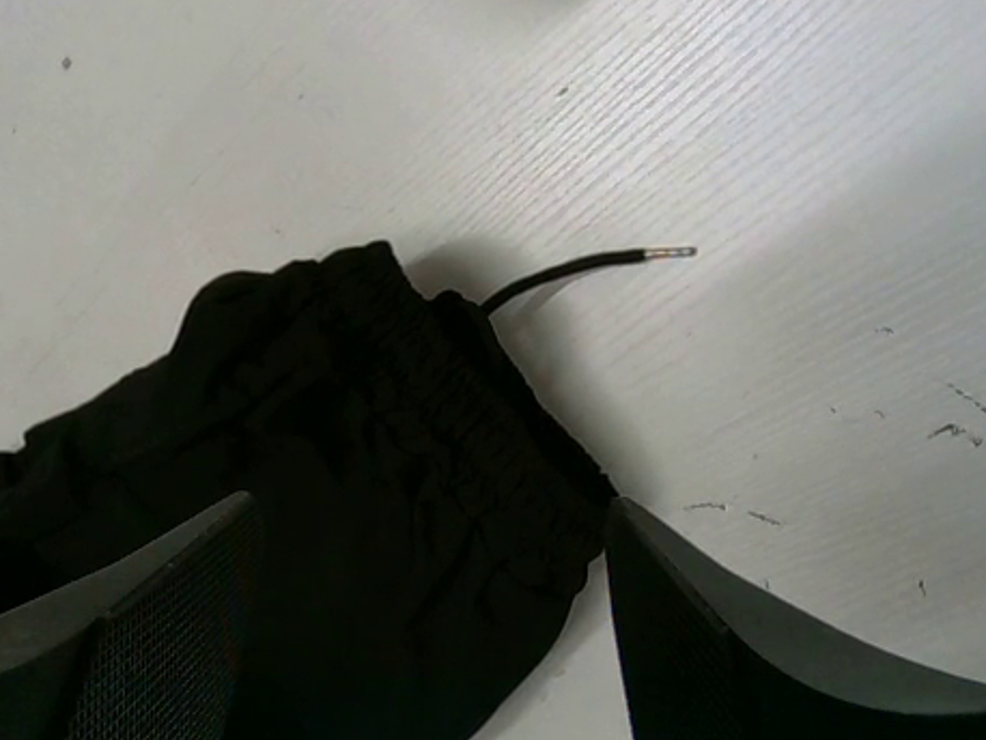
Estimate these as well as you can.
whats the distance gripper tips -> the thin drawstring at <629, 257>
In cm, please.
19
Project the fingertip-to-dark fabric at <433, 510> vector onto the approach axis: how long is it? In cm, please.
10
